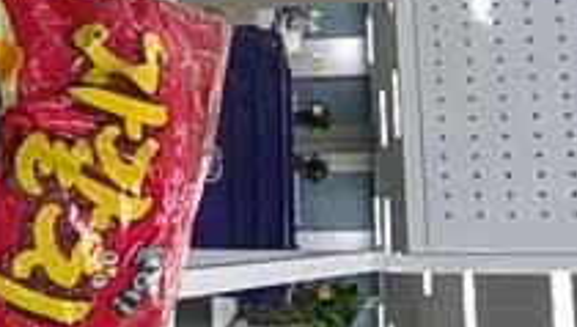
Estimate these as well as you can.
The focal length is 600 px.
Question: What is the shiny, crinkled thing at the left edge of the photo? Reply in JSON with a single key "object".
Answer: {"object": "snack bag"}

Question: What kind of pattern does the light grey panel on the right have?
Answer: It has rows of small, dark, evenly spaced holes.

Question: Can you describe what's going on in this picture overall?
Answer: The view looks turned on its side, with a red plastic package with yellow Korean lettering close to the camera on the left. Behind it are a dark blue object, some green leaves and a pale metal frame. A light grey perforated panel fills the upper right, and bright strips of light show in the background.

Question: distance camera the spot at 146,300
Answer: 235 millimetres.

